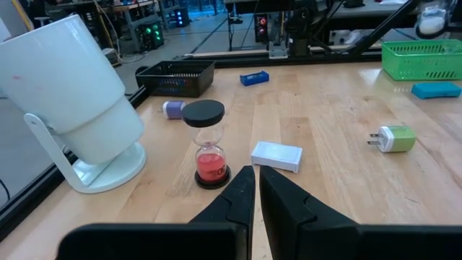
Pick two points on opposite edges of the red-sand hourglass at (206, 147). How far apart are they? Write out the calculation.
Physical span ≈ 10.5 cm
Edge pixels: (202, 101), (210, 188)
Span in pixels = √((210 − 202)² + (188 − 101)²) = 87 px
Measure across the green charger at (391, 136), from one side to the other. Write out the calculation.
Physical span ≈ 3.3 cm
Edge pixels: (391, 126), (391, 152)
Span in pixels = 152 − 126 = 26 px
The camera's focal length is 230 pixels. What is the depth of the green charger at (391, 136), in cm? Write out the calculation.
Depth = focal length × physical span ÷ span in pixels = 230 × 3.3 ÷ 26 = 29.2 cm
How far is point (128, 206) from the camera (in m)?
0.272
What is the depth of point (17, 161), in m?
1.682
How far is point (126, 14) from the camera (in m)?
3.493
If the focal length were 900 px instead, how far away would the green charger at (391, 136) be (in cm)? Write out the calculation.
Depth = focal length × physical span ÷ span in pixels = 900 × 3.3 ÷ 26 = 114.2 cm
